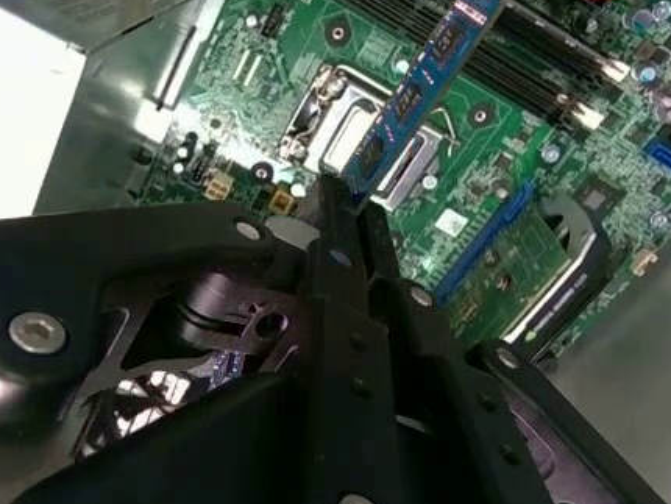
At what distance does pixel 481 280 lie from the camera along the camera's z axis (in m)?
0.30

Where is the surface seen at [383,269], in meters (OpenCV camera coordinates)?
(0.010, 0.004, 0.139)

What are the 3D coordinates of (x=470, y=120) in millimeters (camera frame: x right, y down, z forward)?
(62, -60, 289)

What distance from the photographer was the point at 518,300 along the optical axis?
26.0cm

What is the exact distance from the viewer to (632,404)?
28.9cm

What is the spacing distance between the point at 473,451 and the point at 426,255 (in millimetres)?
241

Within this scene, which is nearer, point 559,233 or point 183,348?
point 183,348

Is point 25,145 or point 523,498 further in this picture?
point 25,145

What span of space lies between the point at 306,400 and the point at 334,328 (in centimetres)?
1.8

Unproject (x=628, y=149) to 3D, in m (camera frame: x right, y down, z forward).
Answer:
(0.136, -0.048, 0.295)

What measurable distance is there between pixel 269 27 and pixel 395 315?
0.18 m

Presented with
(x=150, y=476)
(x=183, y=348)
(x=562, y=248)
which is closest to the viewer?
(x=150, y=476)

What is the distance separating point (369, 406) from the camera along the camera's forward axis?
0.277ft

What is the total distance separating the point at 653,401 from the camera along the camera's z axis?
279 millimetres

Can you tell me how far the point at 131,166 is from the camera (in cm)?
30.1

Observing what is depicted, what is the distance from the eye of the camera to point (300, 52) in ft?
0.90

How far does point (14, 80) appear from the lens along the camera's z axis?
14.1cm

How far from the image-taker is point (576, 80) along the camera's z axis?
0.27m

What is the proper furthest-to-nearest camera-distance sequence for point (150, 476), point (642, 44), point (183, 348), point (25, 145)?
point (642, 44) → point (25, 145) → point (183, 348) → point (150, 476)

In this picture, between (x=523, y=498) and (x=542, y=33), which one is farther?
(x=542, y=33)

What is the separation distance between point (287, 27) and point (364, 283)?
0.18 metres
